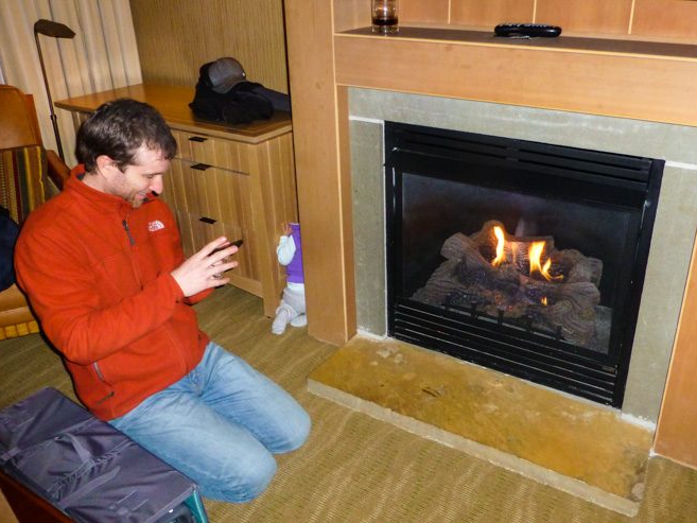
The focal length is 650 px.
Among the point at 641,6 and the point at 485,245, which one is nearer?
the point at 641,6

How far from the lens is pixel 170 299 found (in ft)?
5.14

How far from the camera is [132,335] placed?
5.06 feet

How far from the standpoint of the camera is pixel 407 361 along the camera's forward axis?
2.30m

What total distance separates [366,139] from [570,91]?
0.69 m

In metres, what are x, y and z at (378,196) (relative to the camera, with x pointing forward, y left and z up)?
(2.18, -0.10, 0.22)

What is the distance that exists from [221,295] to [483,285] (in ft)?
4.03

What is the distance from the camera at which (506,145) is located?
1872mm

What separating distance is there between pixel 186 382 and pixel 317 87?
0.99 metres

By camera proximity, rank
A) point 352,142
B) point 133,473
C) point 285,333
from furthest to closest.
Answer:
1. point 285,333
2. point 352,142
3. point 133,473

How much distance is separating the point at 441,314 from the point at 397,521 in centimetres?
76

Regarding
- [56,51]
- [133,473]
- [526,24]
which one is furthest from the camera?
[56,51]

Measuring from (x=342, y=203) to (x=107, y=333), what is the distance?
0.95 m

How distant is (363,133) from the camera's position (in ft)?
6.91

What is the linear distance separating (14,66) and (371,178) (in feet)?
6.38

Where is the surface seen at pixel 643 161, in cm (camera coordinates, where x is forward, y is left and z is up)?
(168, -77, 26)

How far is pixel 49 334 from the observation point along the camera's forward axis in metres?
1.53

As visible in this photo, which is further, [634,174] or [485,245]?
[485,245]

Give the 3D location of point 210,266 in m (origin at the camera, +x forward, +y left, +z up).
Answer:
(1.58, 0.33, -0.01)

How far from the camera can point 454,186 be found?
6.80 feet

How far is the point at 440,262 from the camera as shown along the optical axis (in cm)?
231

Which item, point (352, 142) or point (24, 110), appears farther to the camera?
point (24, 110)

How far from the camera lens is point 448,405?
207cm
